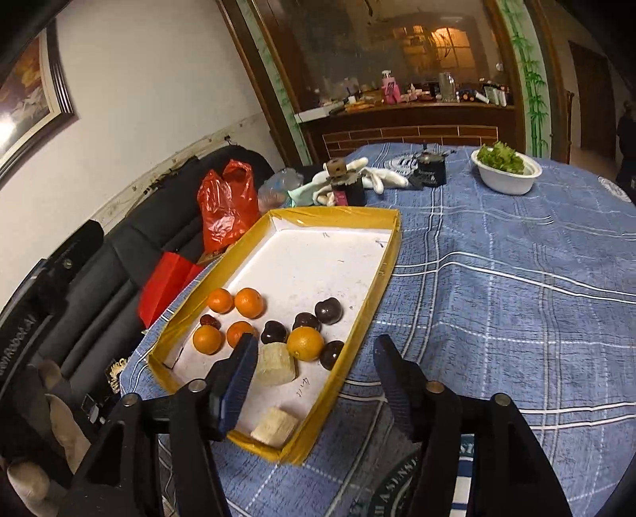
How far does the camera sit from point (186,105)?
1.111 meters
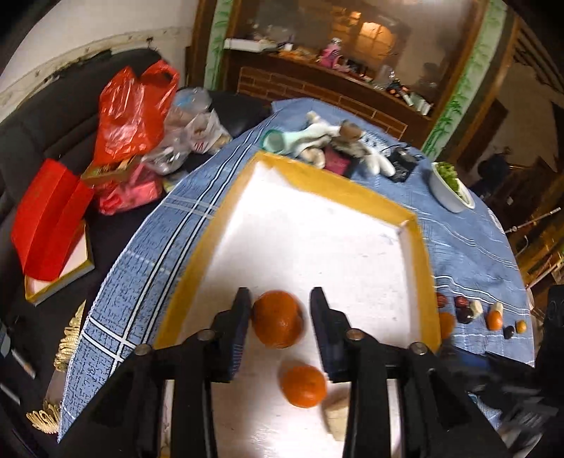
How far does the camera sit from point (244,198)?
0.240 meters
